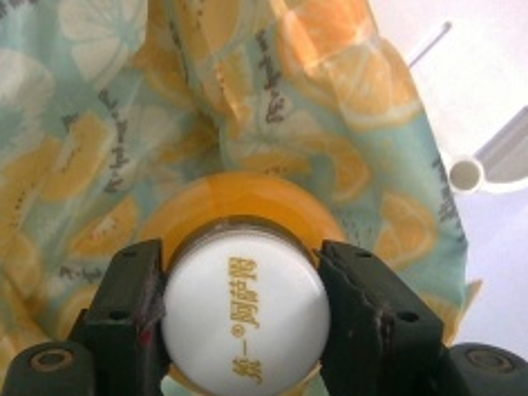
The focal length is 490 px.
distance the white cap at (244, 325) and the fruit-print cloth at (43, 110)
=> Roughly 94 millimetres.
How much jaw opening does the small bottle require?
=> Around 30 millimetres across.
